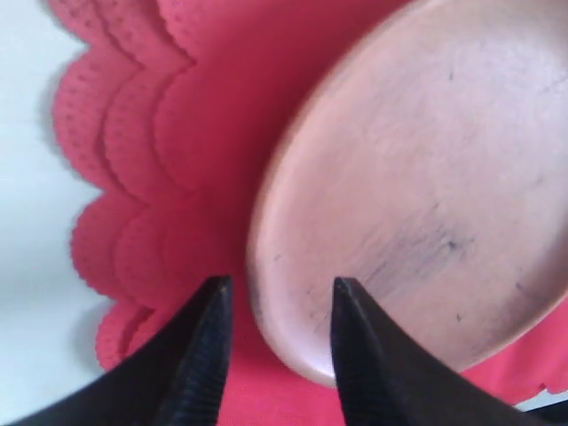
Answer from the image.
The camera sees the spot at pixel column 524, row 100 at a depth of 140 mm.
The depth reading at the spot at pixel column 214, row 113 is 119 mm.
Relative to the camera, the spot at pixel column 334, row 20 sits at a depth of 118 mm.
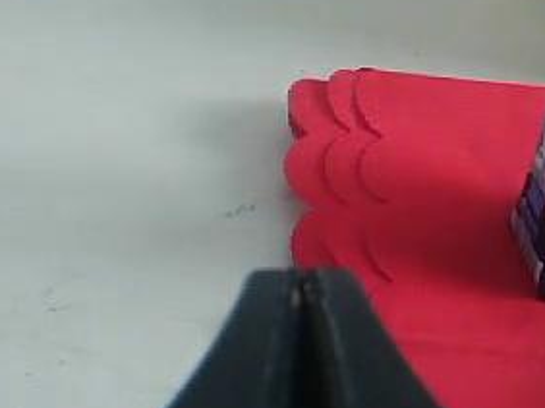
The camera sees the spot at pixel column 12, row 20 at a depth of 485 mm.
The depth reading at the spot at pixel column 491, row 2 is 531 mm.
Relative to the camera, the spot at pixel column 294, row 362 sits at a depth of 96 mm.
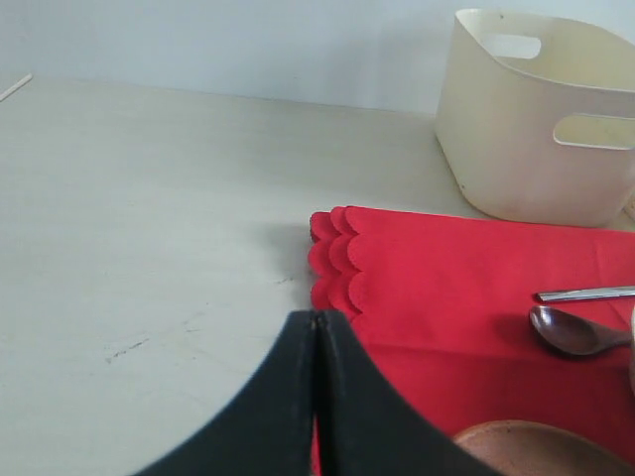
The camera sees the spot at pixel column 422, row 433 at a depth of 69 mm.
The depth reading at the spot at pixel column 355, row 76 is 654 mm.
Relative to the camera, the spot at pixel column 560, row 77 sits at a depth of 607 mm.
